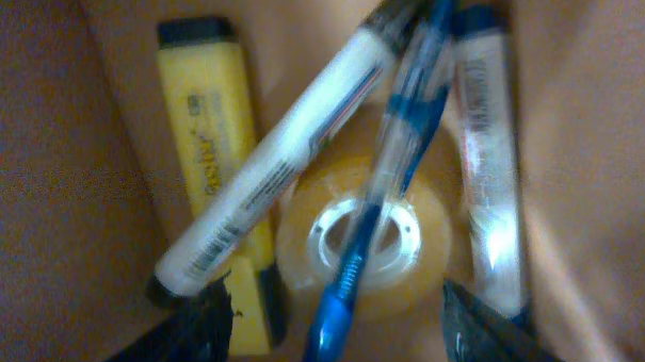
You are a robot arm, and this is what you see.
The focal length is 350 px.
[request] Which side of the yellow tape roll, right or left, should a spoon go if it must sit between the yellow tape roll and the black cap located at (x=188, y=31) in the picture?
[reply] left
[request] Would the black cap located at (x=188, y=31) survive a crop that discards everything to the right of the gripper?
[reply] yes
